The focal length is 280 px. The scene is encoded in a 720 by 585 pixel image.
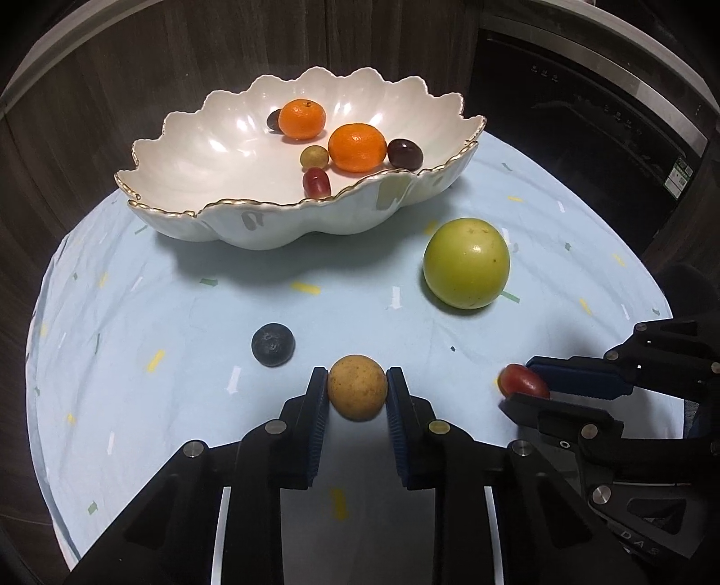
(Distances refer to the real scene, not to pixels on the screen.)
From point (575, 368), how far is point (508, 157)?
0.244 metres

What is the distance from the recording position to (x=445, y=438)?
0.073 m

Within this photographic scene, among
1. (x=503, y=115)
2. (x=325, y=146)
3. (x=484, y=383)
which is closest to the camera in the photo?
(x=484, y=383)

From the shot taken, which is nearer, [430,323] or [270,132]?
[430,323]

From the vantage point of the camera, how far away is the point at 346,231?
14.1 cm

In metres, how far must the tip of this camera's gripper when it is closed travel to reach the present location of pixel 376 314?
0.036

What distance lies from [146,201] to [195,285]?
0.064 m

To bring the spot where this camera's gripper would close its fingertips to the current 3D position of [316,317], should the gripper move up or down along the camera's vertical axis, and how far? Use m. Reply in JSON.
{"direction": "up", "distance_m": 0.029}

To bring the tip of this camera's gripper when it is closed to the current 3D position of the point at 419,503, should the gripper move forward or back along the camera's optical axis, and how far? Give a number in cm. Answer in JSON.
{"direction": "back", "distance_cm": 3.5}

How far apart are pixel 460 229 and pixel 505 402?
0.086 meters

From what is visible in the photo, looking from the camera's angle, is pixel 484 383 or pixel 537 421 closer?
pixel 537 421

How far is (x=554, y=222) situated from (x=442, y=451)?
0.218m

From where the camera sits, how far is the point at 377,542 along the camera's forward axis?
8.6cm

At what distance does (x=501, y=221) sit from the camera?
18.4 cm

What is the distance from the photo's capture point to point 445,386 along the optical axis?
0.124 m

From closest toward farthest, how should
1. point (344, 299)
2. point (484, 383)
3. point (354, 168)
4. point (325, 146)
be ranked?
1. point (484, 383)
2. point (344, 299)
3. point (354, 168)
4. point (325, 146)

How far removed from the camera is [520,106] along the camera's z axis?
0.454m

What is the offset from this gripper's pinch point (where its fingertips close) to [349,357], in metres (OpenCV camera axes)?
(-0.003, -0.013, -0.014)

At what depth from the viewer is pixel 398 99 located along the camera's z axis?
0.746ft

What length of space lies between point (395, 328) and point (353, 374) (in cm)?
4.2

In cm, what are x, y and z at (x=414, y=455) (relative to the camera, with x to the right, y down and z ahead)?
(1.7, 4.3, 7.1)

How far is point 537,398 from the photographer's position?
9.8cm

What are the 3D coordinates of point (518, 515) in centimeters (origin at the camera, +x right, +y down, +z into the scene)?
(4.0, 5.2, 4.5)

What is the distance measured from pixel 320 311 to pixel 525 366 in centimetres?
11.0

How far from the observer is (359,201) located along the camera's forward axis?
110 mm

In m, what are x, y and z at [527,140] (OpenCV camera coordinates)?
(0.431, -0.418, 0.507)
